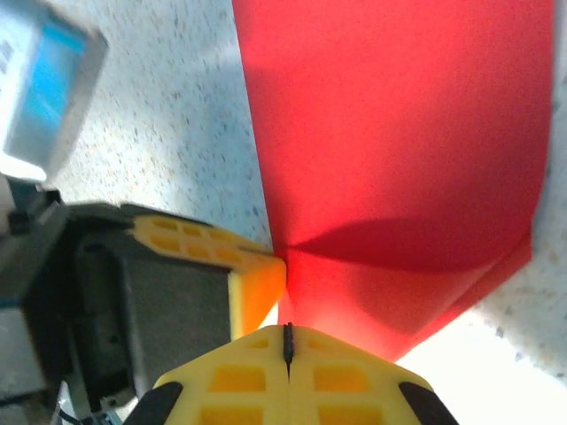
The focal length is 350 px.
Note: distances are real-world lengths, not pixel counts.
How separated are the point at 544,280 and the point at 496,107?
1.78 inches

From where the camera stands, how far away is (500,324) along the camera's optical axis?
94 mm

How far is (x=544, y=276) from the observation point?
3.38 inches

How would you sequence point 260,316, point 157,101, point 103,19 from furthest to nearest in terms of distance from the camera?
point 103,19 → point 157,101 → point 260,316

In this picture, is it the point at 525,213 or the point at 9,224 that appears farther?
the point at 9,224

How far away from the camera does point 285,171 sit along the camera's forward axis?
14.5cm

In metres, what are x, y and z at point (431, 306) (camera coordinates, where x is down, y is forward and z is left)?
(0.028, 0.106, -0.045)

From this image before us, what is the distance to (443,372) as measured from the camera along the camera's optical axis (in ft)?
0.353

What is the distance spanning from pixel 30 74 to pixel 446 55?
10.3 cm

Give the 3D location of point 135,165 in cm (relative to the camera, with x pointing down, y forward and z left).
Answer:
(-3.7, 25.3, 10.9)

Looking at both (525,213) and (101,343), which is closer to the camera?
(525,213)

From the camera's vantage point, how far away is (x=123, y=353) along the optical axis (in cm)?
11.5

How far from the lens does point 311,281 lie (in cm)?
14.2

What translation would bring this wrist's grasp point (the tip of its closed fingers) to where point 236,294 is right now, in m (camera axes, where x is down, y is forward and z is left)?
(-0.008, 0.024, 0.018)

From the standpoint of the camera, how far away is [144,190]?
0.247 metres

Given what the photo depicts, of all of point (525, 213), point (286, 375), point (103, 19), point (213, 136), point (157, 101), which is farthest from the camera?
point (103, 19)

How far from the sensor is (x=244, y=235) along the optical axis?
17.1cm

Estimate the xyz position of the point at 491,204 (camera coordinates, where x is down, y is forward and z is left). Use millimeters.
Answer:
(-3, 92, -55)

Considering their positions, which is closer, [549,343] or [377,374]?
[377,374]

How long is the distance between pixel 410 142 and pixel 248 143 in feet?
0.256

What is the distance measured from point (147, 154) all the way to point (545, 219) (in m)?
0.224

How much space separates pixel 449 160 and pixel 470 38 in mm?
32

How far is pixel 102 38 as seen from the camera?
0.087 metres

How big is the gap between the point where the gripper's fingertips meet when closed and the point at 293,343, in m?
0.017

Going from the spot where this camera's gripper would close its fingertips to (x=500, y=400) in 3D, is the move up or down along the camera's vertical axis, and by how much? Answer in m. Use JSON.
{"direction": "down", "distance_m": 0.018}

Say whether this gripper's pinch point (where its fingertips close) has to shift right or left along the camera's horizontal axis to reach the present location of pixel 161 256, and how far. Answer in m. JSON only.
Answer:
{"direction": "left", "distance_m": 0.040}

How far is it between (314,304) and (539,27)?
0.367ft
